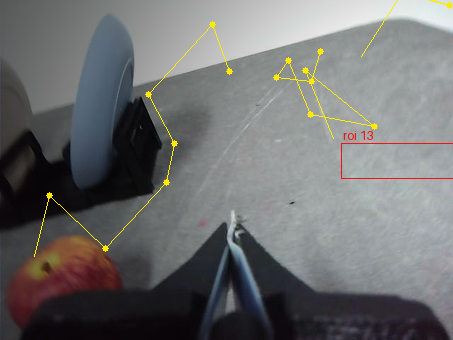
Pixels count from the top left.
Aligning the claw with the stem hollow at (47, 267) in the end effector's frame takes 132 millimeters left and 76 millimeters down.
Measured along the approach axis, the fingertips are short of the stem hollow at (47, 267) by 73 millimeters.
